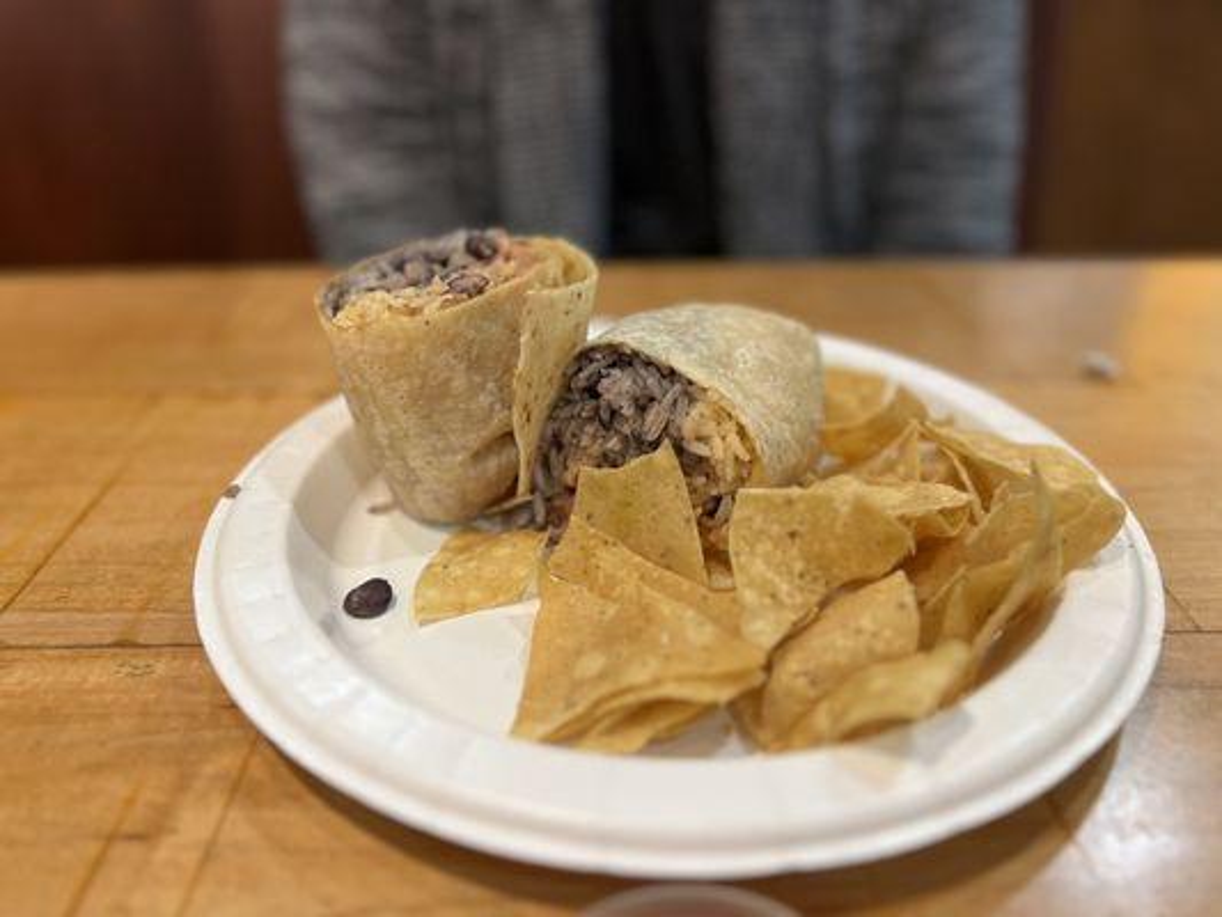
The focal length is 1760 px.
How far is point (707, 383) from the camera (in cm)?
52.1
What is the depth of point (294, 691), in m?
0.447
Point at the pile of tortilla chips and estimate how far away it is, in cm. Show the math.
Position in the image: (801, 583)
Edges: (423, 617), (1117, 507)
Size in pixels = √((1117 − 423)² + (617 − 507)²) = 703 px
Actual size ≈ 19.2 cm
Distance from the camera = focal length × actual size / size in pixels = 1760 × 19.2 / 703 = 48.1 cm
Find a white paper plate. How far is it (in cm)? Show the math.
Position in the image: (656, 798)
Edges: (209, 647), (1103, 737)
Size in pixels = √((1103 − 209)² + (737 − 647)²) = 899 px
Actual size ≈ 22.4 cm
Distance from the camera = focal length × actual size / size in pixels = 1760 × 22.4 / 899 = 43.9 cm
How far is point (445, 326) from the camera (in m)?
0.519
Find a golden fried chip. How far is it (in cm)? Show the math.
Position in the image: (624, 656)
Edges: (528, 663), (757, 649)
Size in pixels = √((757 − 528)² + (663 − 649)²) = 229 px
Actual size ≈ 6.0 cm
Distance from the camera = focal length × actual size / size in pixels = 1760 × 6.0 / 229 = 46.1 cm
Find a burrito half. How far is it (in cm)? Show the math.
Position in the image: (457, 361)
Edges: (406, 510), (500, 232)
Size in pixels = √((500 − 406)² + (510 − 232)²) = 293 px
Actual size ≈ 8.9 cm
Distance from the camera = focal length × actual size / size in pixels = 1760 × 8.9 / 293 = 53.5 cm
